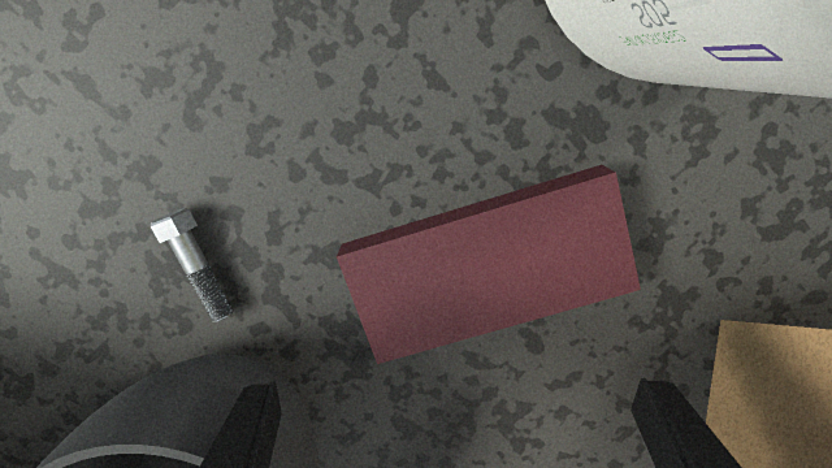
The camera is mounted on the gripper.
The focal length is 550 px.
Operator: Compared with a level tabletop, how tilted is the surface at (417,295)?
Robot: 0 deg
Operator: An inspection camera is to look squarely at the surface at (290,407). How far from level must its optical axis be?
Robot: 14 deg
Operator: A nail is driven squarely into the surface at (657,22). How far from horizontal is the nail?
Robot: 0 deg
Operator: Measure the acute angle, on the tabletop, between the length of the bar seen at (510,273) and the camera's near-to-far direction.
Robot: 73 deg
